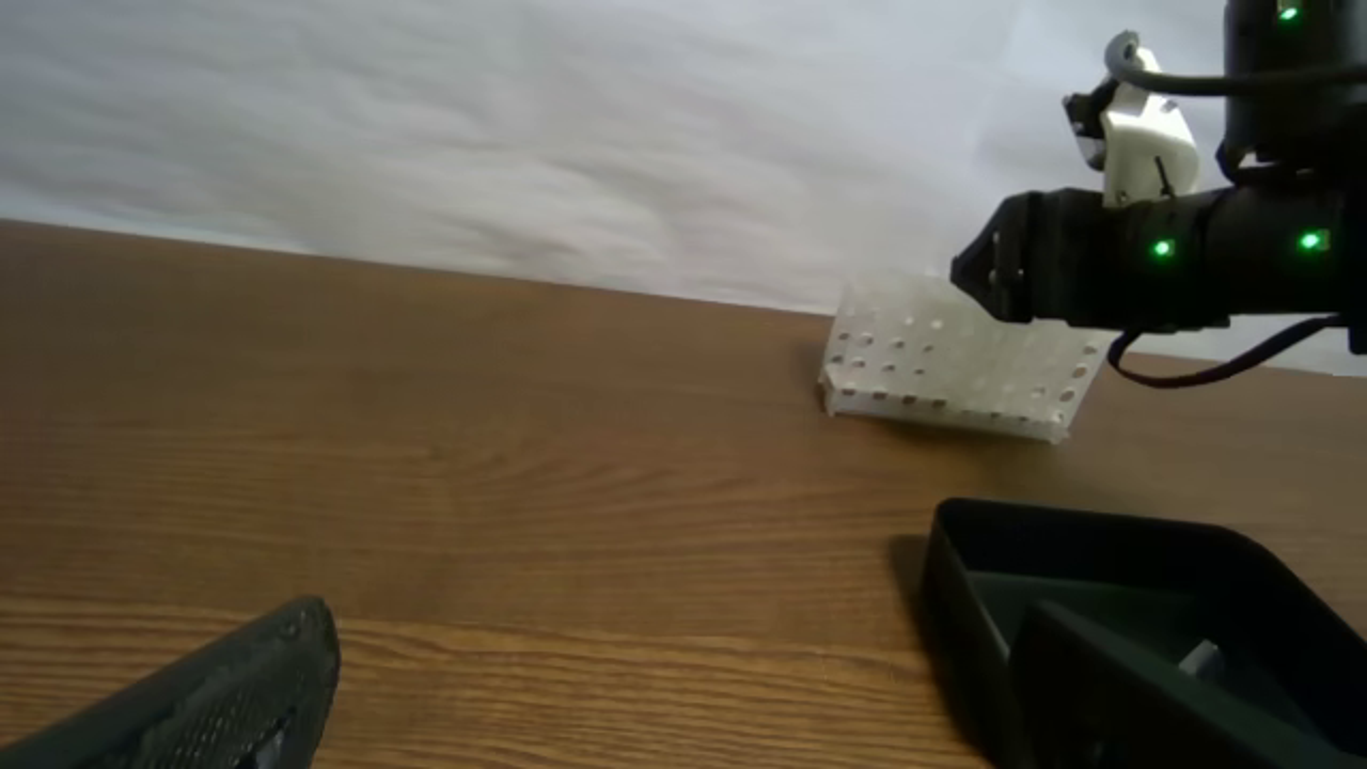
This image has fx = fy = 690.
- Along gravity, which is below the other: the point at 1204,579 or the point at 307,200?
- the point at 1204,579
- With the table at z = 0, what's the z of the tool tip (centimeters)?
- 17.4 centimetres
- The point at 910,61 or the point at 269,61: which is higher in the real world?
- the point at 910,61
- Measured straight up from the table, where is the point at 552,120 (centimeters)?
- 14.2 centimetres
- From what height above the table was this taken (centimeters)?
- 25.4 centimetres
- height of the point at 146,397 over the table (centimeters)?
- 0.0 centimetres
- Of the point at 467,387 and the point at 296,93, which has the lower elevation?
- the point at 467,387
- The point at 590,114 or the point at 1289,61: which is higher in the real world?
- the point at 1289,61
